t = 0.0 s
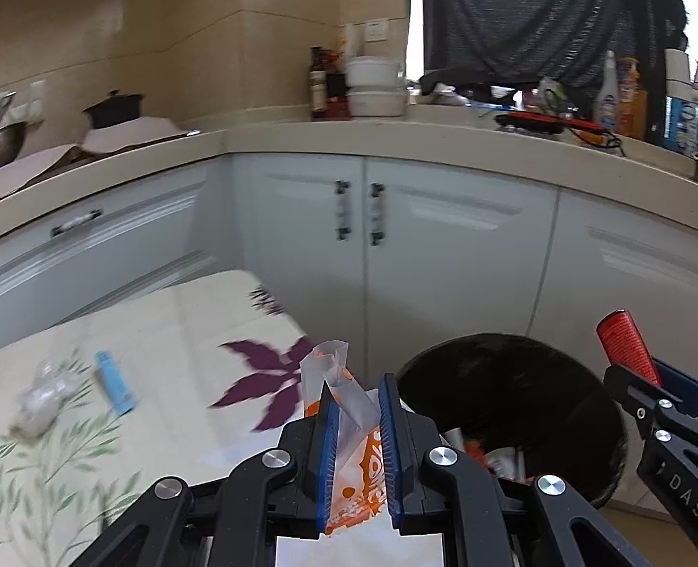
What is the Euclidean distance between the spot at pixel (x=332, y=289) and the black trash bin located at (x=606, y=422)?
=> 24.4 inches
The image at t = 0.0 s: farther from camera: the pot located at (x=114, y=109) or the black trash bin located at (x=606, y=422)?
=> the pot
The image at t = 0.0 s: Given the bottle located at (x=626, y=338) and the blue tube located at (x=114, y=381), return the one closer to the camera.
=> the bottle
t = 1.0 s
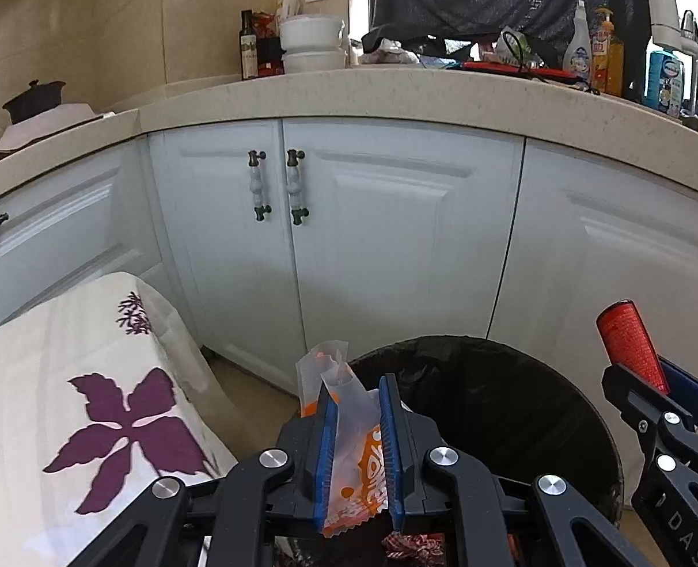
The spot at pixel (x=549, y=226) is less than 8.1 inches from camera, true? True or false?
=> false
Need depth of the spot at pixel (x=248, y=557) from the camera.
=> 1.7 inches
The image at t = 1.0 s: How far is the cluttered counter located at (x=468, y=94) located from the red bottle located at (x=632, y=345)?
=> 12.0 inches
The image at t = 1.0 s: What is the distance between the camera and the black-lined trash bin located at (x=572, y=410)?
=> 10.2 inches
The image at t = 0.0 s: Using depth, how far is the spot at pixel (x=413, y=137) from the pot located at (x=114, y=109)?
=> 31.9 inches
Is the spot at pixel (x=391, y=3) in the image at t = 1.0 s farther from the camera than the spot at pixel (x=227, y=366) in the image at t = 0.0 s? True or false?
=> true
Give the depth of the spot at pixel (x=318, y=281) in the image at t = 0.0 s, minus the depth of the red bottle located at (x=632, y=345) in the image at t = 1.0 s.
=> 27.6 inches
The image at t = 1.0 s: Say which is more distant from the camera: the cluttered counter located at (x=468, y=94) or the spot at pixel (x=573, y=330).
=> the spot at pixel (x=573, y=330)
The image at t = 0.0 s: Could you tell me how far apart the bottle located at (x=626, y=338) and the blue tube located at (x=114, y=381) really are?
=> 14.9 inches
